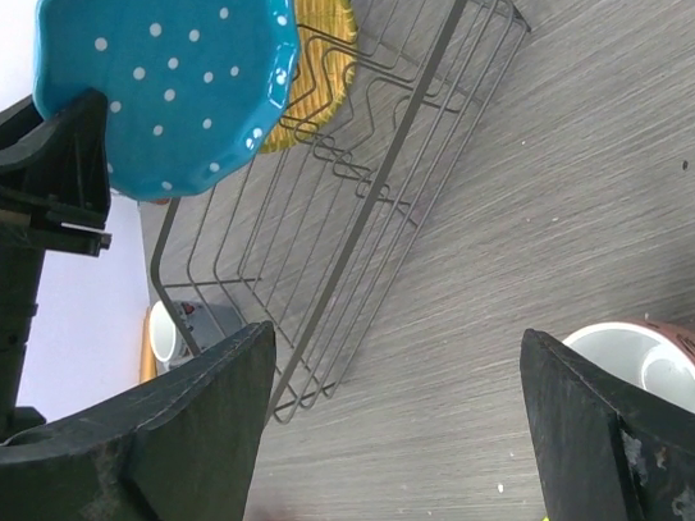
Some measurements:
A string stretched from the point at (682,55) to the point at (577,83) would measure 0.068 meters.
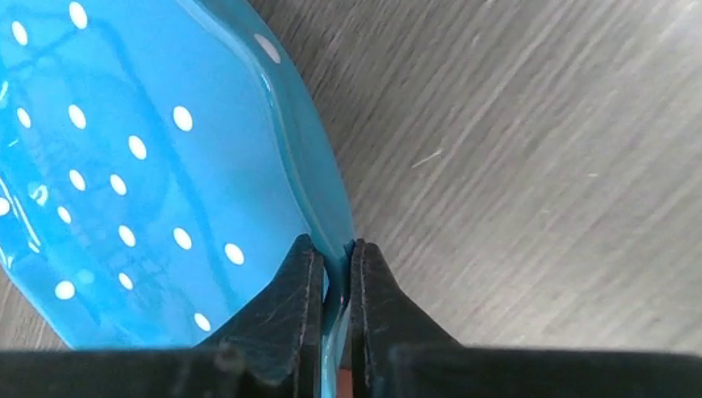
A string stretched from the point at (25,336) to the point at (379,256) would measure 0.265 meters.
